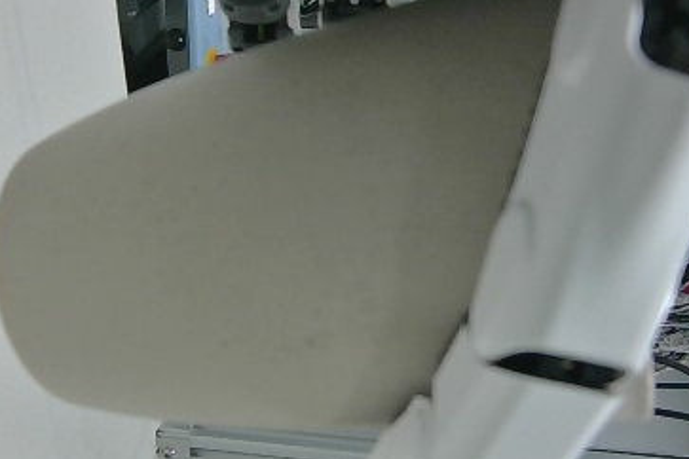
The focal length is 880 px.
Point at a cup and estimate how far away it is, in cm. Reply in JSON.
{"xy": [274, 255], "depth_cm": 11.9}
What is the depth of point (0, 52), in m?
0.425
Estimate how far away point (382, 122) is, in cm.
11.5
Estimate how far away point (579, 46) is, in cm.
8.2
